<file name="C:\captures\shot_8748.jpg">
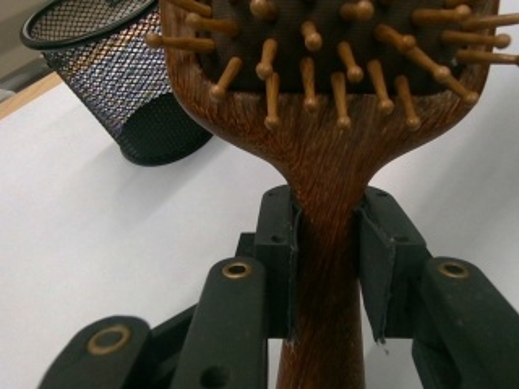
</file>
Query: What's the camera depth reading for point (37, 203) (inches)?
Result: 10.6 inches
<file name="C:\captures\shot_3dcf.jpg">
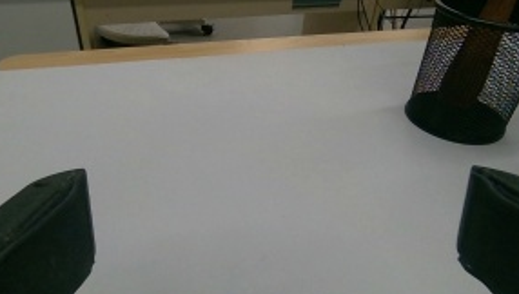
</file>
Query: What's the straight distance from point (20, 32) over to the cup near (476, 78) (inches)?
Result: 53.5 inches
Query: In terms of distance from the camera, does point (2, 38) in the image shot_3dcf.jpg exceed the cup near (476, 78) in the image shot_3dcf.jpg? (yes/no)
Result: yes
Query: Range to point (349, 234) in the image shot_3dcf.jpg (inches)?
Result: 9.4 inches
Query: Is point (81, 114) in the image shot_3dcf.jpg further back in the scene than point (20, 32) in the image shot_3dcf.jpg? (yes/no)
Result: no
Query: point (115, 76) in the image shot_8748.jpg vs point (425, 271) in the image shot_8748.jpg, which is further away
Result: point (115, 76) in the image shot_8748.jpg
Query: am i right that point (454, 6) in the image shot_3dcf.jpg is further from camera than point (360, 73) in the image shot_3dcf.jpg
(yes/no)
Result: no
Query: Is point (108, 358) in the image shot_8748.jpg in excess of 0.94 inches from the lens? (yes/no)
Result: yes
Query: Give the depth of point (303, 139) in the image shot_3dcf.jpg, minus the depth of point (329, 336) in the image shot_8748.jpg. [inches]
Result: 9.3 inches
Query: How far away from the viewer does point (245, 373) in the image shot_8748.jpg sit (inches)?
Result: 1.9 inches
